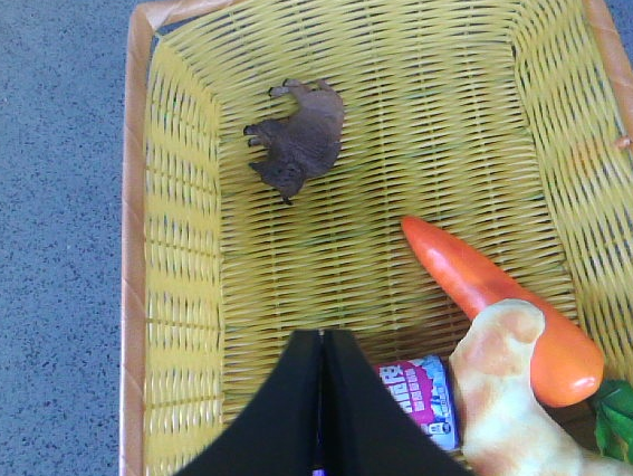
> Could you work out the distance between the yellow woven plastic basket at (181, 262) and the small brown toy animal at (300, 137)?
~109 mm
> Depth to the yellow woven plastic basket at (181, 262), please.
~326 mm
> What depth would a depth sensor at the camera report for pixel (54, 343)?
~372 mm
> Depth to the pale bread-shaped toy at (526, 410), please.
~268 mm
